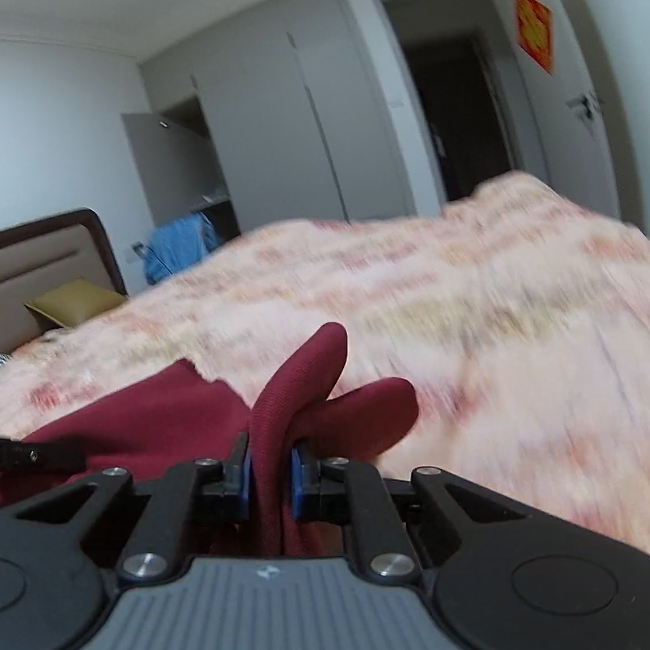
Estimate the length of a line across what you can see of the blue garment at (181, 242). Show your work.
Actual size ~ 54.6 cm
Edge pixels: (144, 261), (213, 228)
Size in pixels = sqrt((213 - 144)**2 + (261 - 228)**2) = 76 px
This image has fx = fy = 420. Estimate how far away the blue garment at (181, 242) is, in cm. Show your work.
Depth = focal length * actual size / size in pixels = 420 * 54.6 / 76 = 301.7 cm
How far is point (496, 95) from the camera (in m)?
3.20
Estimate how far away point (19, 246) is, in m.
1.78
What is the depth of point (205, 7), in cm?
248.9
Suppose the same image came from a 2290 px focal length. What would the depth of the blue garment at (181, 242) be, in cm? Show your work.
Depth = focal length * actual size / size in pixels = 2290 * 54.6 / 76 = 1645.2 cm
